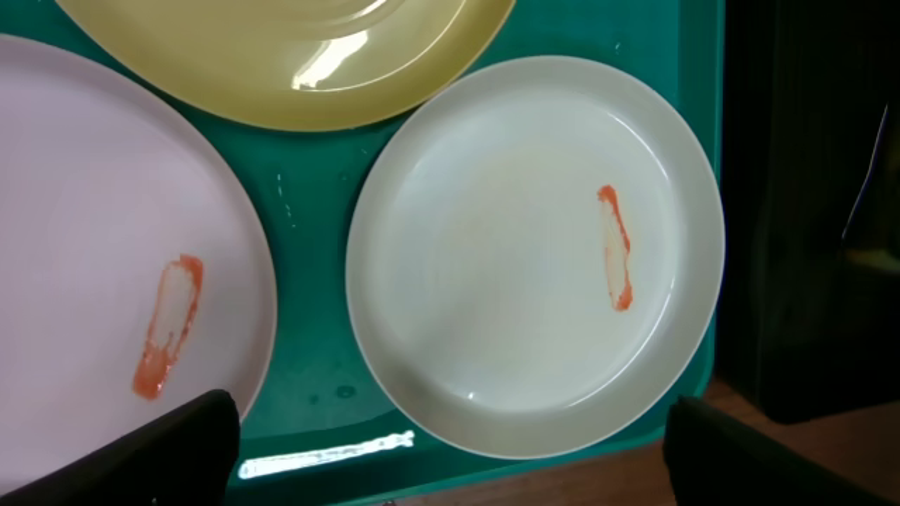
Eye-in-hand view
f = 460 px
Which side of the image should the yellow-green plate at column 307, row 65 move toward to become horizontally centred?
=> right
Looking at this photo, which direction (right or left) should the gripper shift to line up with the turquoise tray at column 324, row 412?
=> left
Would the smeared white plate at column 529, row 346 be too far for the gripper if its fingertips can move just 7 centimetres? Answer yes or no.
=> Yes
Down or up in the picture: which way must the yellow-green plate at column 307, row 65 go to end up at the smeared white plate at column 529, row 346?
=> down
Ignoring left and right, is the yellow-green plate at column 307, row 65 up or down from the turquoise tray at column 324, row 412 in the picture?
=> up
